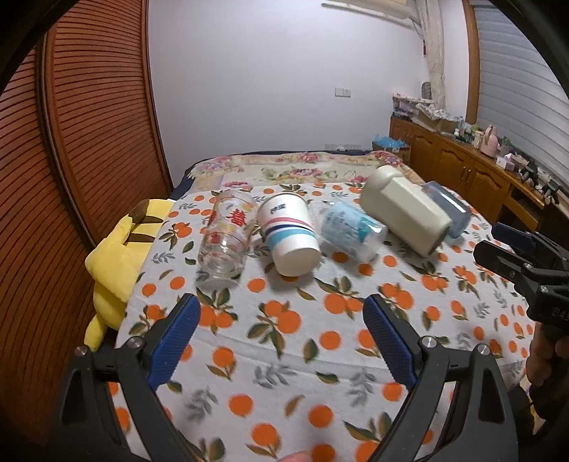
<question>Who's closer to the camera, the point at <338, 350> or the point at <322, 385>?
A: the point at <322, 385>
B: the point at <338, 350></question>
<answer>A</answer>
<question>What's the distance from my viewpoint to the point at <234, 322>?
A: 205mm
B: 396mm
C: 766mm</question>
<answer>A</answer>
<question>Tell which is farther away: the point at <250, 129> or the point at <283, 68>.
A: the point at <250, 129>
B: the point at <283, 68></question>
<answer>A</answer>
